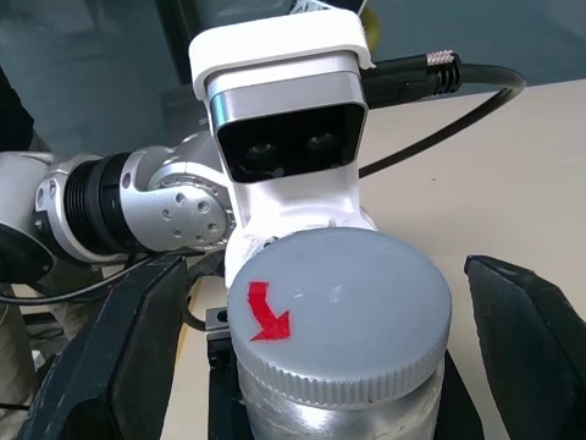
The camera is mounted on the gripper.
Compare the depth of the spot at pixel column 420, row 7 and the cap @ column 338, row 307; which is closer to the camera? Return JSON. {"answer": "cap @ column 338, row 307"}
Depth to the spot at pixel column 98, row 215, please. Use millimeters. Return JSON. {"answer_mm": 256}
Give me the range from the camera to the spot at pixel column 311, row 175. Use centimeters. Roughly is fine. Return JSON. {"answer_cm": 17}
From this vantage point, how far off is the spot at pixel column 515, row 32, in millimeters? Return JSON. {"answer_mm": 1169}
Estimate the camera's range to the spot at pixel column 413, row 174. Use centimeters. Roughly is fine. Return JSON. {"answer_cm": 54}
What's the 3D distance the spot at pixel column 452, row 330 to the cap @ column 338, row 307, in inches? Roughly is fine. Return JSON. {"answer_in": 10}
